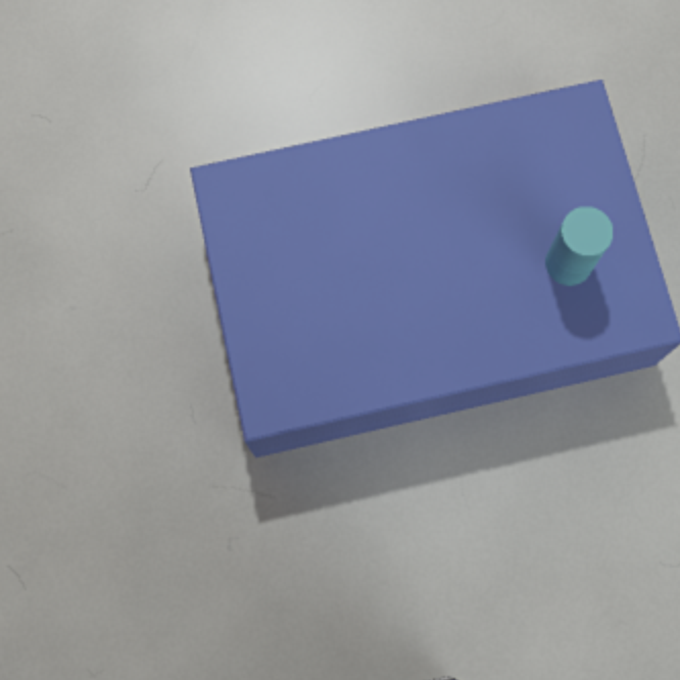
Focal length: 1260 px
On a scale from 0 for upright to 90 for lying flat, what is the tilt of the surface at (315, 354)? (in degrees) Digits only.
90

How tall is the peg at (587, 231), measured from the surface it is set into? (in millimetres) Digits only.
22

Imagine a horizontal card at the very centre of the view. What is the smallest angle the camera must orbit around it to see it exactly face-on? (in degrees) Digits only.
12

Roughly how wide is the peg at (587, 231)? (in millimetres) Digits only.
9

